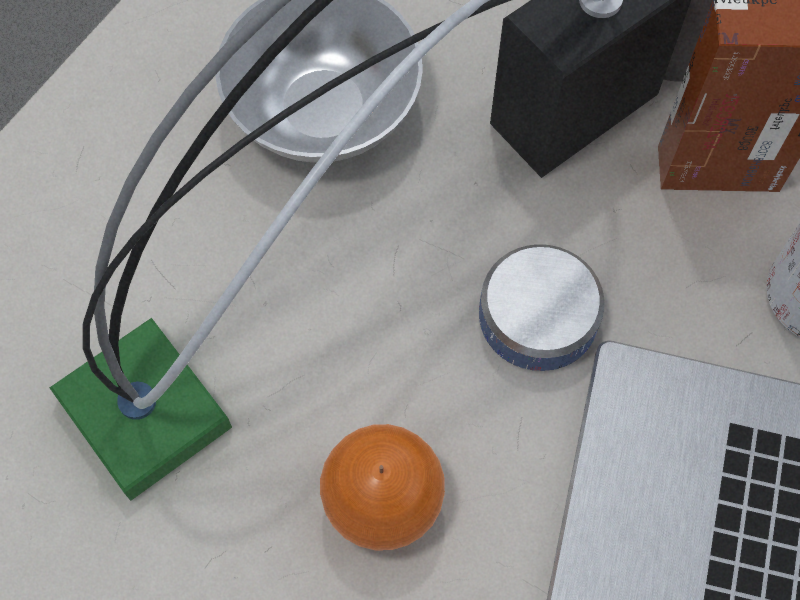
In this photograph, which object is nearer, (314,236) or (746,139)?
(746,139)

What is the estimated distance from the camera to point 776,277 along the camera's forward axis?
852 millimetres

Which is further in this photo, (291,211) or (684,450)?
(684,450)

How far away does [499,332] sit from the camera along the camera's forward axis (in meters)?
0.83

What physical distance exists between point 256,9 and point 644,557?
0.48m

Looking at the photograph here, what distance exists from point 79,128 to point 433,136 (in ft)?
0.89

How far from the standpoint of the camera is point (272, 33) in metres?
0.94

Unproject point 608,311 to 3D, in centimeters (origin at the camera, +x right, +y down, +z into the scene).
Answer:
(14.9, 0.8, 87.5)

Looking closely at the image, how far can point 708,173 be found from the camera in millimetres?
889

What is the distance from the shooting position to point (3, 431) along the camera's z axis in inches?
33.08

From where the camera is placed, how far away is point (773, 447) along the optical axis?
82.2 cm

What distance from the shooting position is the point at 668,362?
0.85 m

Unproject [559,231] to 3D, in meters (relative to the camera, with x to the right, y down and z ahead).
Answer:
(0.117, -0.050, 0.900)

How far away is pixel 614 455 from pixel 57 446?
37.8 cm

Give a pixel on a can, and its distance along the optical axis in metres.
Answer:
[540,307], 0.838 metres

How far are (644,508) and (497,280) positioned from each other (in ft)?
0.60

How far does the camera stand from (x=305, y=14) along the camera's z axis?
2.226 feet

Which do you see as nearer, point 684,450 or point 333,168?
point 684,450
